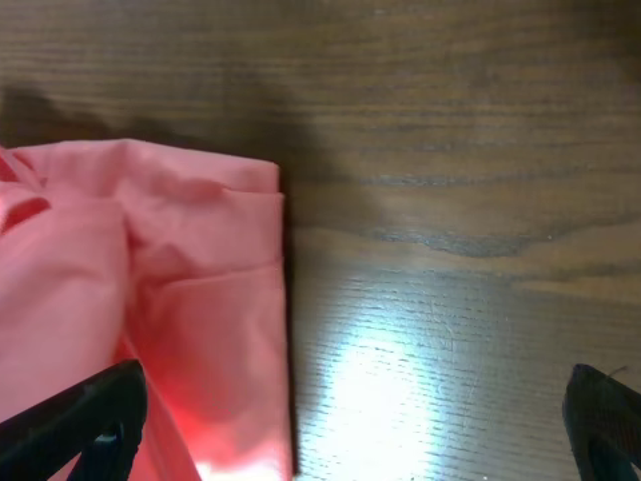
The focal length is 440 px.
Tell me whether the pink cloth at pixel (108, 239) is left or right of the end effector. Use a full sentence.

The lateral correction needed for the pink cloth is to the left.

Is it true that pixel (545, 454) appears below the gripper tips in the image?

Yes.

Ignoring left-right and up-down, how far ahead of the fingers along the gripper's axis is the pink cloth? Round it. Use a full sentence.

Along the gripper's pointing direction, the pink cloth lies ahead of the fingertips by 5 in.

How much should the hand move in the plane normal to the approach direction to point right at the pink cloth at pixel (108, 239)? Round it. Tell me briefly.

You'd move 5 in left and 1 in down.

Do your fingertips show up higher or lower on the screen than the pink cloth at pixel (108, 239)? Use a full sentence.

The fingertips are lower in the camera image.

